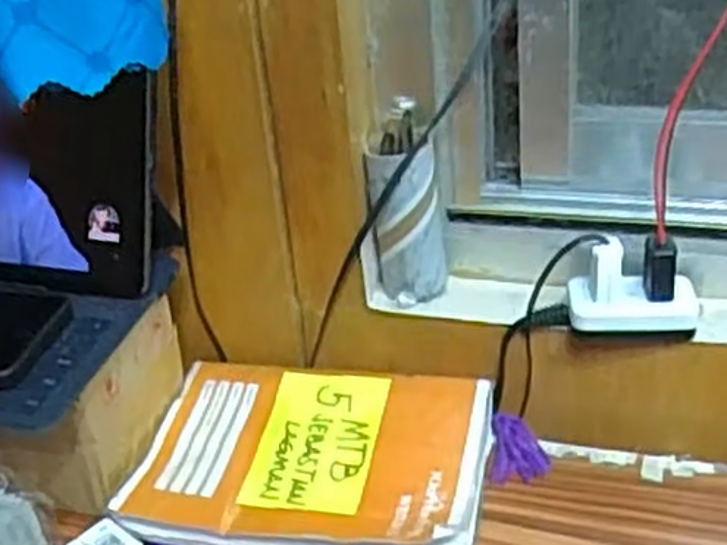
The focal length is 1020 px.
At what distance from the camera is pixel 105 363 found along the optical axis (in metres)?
0.581

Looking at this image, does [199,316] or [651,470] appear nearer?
[651,470]

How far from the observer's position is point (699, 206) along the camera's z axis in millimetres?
637

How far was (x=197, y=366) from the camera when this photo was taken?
689 millimetres

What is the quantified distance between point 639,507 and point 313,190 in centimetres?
26.3

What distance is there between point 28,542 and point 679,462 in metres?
0.375

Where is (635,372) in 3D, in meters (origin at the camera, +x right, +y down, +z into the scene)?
(0.162, 0.060, 0.619)

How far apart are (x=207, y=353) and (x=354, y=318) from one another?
112 millimetres

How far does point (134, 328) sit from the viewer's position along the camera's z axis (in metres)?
0.604

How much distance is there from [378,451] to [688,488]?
7.07 inches

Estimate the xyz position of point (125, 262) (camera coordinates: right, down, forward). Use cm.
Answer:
(-14.3, -0.6, 61.0)

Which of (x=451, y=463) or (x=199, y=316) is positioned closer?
(x=451, y=463)

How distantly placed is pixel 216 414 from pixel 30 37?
28.5 cm

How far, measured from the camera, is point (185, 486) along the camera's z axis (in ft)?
1.991

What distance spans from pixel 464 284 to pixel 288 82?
0.577ft

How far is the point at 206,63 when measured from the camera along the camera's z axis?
1.963ft

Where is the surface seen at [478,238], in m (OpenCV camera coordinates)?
(0.075, -0.022, 0.677)

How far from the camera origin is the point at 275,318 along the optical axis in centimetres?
68.2

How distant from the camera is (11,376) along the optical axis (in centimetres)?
54.6

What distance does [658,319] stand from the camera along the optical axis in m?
0.595
